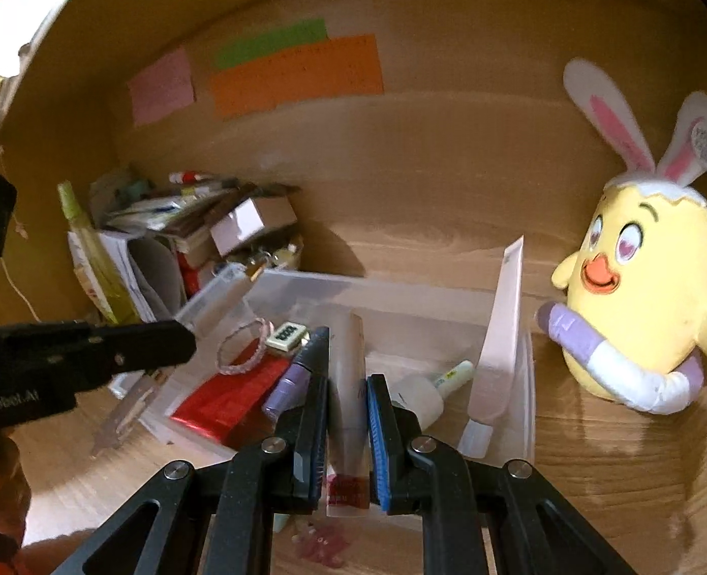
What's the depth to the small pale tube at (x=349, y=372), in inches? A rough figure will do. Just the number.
5

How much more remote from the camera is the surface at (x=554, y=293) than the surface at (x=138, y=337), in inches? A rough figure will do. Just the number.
8

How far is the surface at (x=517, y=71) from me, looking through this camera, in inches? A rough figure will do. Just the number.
8

